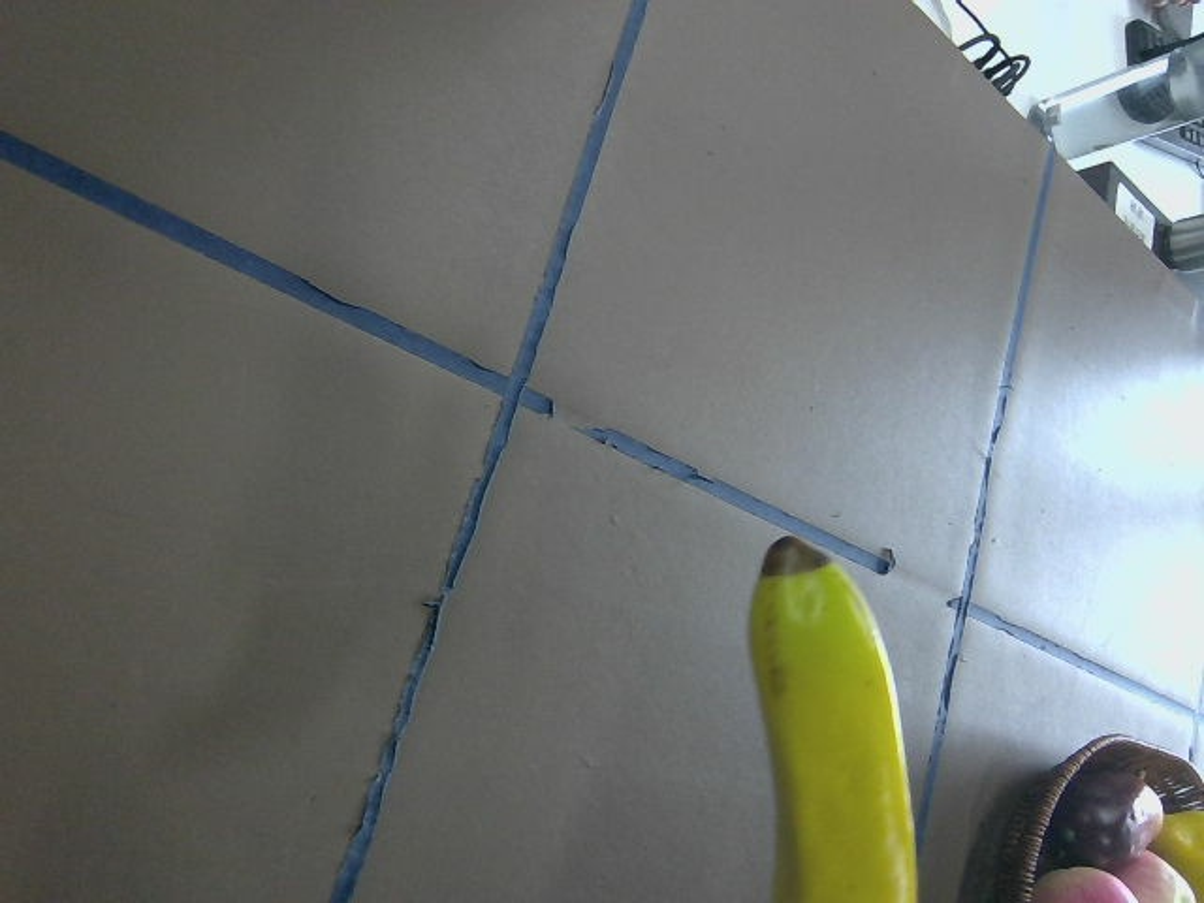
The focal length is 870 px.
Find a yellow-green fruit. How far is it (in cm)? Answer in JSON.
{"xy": [847, 836], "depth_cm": 17.4}
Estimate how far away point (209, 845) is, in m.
0.348
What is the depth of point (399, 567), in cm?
39.8
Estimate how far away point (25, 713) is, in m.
0.316
